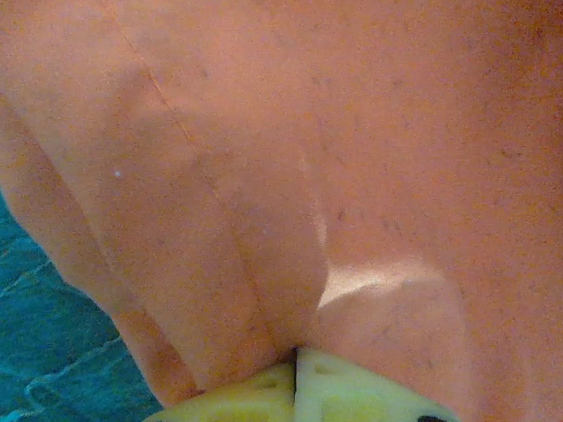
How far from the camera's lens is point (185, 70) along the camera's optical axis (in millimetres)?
69

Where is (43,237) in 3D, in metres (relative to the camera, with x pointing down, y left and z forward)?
(0.004, 0.039, 0.067)

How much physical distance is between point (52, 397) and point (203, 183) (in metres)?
0.045

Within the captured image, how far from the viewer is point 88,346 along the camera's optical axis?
7.3cm

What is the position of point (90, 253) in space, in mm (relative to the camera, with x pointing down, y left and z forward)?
(7, 32, 68)

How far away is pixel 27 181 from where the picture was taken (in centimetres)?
6.5

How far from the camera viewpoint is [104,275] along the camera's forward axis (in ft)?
0.228

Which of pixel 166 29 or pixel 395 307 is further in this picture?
pixel 395 307

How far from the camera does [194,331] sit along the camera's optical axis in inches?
2.91

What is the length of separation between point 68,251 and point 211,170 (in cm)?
2.7

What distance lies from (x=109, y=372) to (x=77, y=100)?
48mm

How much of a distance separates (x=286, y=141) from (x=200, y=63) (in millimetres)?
21

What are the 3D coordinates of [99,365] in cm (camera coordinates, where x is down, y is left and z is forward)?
(2.8, 3.3, 7.4)

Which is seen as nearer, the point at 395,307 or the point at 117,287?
the point at 117,287

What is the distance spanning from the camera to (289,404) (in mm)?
68

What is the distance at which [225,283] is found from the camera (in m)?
0.075

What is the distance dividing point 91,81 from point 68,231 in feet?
0.079

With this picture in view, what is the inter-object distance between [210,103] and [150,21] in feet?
0.051

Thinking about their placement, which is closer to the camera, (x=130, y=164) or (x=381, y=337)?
(x=130, y=164)

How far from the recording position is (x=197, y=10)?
71mm

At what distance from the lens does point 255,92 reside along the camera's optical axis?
75mm
